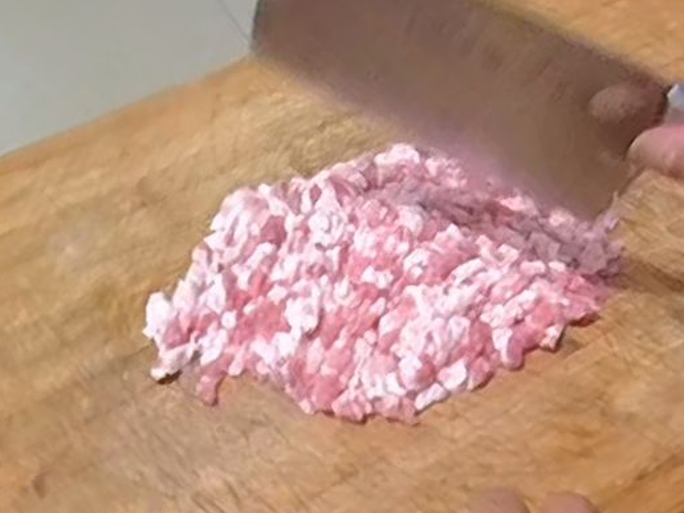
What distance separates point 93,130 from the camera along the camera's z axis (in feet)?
1.705

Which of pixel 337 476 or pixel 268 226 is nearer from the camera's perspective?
pixel 337 476

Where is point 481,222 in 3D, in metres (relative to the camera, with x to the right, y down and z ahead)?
(0.076, -0.019, 0.455)

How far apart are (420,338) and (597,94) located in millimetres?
144

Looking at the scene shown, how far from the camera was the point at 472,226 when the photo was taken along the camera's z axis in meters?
0.454

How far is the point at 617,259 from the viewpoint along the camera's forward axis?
1.468 feet

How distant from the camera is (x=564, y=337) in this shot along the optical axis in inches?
16.80

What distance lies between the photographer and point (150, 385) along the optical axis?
1.374ft

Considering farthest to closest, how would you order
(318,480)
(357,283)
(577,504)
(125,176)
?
1. (125,176)
2. (357,283)
3. (318,480)
4. (577,504)

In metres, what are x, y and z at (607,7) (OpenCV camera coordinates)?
(0.180, -0.169, 0.569)

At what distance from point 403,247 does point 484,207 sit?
0.174 feet

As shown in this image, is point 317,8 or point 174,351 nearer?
point 317,8

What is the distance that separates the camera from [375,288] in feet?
1.410

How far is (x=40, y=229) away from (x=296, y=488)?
21.5 cm

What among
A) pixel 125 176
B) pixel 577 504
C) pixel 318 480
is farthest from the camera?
pixel 125 176

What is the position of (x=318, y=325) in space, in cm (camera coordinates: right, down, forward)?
(-1.2, 3.5, 42.4)

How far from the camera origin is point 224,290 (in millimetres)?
438

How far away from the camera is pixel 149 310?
1.442 ft

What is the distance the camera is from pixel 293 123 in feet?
1.685

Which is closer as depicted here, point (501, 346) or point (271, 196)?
point (501, 346)

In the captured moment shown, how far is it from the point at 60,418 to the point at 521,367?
0.231 meters

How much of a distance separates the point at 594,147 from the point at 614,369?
121mm

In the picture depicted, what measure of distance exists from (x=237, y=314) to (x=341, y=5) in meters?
0.167
